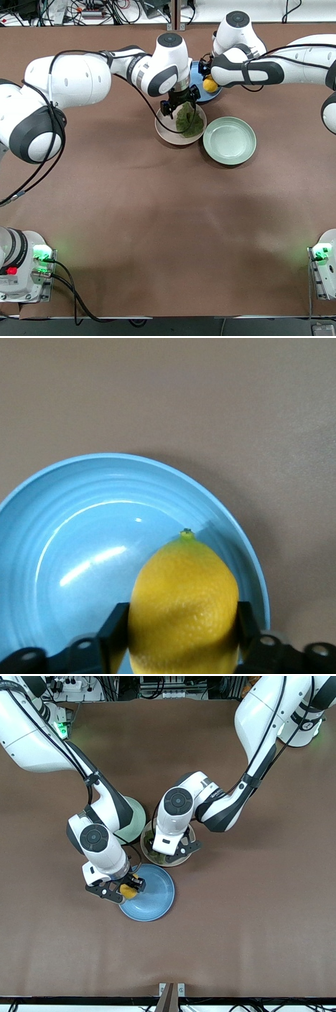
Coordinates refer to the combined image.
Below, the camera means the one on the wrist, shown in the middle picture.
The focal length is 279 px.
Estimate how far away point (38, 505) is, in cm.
18.0
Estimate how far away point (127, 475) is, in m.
0.175
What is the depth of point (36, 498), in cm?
17.7
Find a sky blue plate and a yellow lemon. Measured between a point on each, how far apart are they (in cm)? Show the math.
Sky blue plate: at (49, 553), depth: about 19.3 cm
Yellow lemon: at (183, 604), depth: about 12.8 cm
Gap across the image: about 9.9 cm
Depth gap = 19.3 - 12.8 = 6.5 cm
Straight-line distance = sqrt(gap across the image^2 + depth gap^2) = sqrt(9.9^2 + 6.5^2) = 11.8 cm
